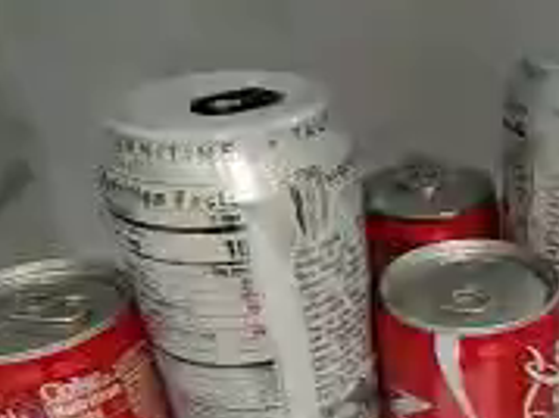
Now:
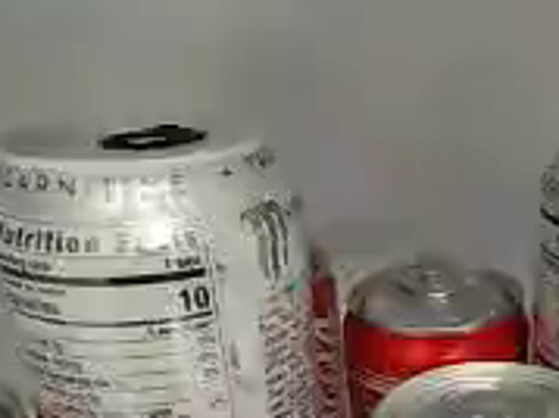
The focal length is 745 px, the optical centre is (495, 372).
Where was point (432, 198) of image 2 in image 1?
[420, 105]
